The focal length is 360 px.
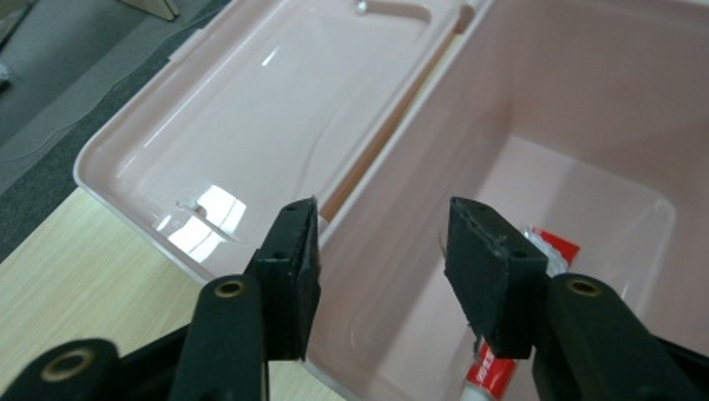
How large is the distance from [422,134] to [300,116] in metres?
0.083

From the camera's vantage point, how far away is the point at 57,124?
1.287 metres

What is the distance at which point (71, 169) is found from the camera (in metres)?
1.183

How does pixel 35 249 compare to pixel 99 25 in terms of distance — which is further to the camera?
pixel 99 25

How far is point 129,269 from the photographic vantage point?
28.3cm

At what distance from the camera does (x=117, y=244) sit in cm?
29.5

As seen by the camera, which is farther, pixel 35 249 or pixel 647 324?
pixel 35 249

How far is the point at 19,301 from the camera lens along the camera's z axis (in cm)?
28.6

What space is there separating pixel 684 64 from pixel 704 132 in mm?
48

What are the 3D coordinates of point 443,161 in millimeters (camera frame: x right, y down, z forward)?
(65, -29, 264)

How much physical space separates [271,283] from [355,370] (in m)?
0.171

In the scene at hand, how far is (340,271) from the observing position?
0.163 metres

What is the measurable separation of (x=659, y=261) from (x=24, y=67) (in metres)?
2.053

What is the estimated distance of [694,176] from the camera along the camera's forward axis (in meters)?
0.227

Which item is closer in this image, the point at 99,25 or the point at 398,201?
the point at 398,201

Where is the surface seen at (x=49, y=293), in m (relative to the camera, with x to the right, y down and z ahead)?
(-0.241, 0.073, 0.284)

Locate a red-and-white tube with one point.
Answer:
(494, 371)

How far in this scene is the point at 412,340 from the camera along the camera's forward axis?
23.1 centimetres
